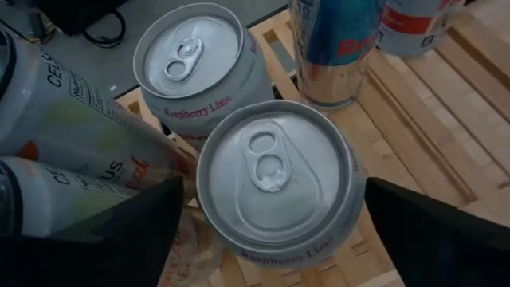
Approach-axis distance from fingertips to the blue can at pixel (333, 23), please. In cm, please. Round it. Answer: Around 5 centimeters.
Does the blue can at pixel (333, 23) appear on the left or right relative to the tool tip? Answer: Right.
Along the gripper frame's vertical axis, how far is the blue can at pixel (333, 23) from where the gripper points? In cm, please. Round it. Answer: 7 centimeters up.
